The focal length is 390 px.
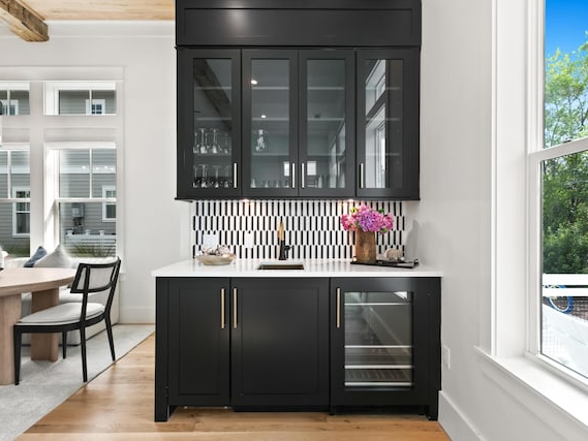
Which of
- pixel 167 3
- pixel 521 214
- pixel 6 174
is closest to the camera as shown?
pixel 521 214

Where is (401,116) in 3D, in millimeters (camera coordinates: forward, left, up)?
(2597, -712, 693)

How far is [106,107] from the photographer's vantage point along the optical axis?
4.45 m

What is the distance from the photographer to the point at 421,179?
2.59 m

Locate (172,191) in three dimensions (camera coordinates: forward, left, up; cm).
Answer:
(429, 135, 32)

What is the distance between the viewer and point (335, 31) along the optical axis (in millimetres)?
2570

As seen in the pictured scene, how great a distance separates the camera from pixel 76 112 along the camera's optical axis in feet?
14.6

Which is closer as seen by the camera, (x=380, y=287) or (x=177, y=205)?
(x=380, y=287)

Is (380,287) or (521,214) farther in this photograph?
(380,287)

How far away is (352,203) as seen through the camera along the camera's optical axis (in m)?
2.95

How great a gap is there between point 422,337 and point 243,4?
2388 millimetres

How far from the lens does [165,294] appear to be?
7.27ft

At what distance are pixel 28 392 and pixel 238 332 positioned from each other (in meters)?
1.57

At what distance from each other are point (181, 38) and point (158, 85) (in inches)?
75.8

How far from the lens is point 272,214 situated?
117 inches

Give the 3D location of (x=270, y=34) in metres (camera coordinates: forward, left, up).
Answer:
(2.57, 0.16, 1.23)

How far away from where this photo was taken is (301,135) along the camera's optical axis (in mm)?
2599

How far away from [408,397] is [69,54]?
4744mm

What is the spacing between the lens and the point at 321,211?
2.99m

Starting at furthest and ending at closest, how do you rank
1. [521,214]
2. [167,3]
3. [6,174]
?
[6,174] → [167,3] → [521,214]

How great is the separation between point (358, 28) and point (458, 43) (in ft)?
2.49

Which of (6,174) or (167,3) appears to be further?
(6,174)

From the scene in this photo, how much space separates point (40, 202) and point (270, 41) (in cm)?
343
